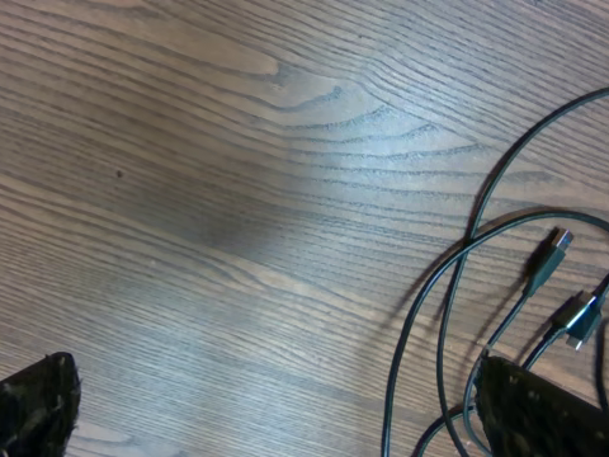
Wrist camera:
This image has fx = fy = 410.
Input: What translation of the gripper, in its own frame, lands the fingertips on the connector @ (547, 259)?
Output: Move 17.8 centimeters right, 6.6 centimeters down and 16.6 centimeters forward.
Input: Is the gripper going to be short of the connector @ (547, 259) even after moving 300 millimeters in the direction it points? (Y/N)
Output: N.
